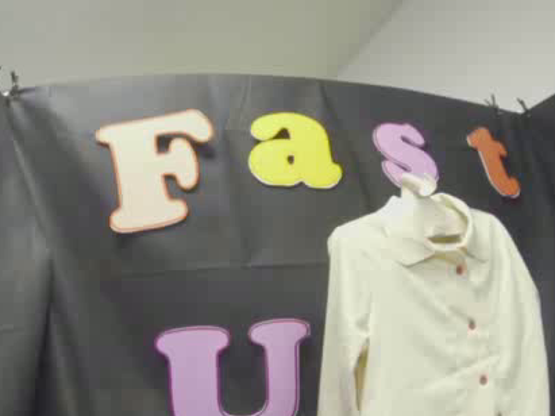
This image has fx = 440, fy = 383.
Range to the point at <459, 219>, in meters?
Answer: 0.765 m.
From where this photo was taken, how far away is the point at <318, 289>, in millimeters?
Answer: 960 mm.
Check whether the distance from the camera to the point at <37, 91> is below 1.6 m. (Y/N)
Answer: Y.
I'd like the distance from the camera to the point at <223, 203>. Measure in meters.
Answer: 0.997 m.
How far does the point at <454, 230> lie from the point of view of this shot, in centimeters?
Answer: 74.1 cm.
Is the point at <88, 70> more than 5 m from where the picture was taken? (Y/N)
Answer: N.
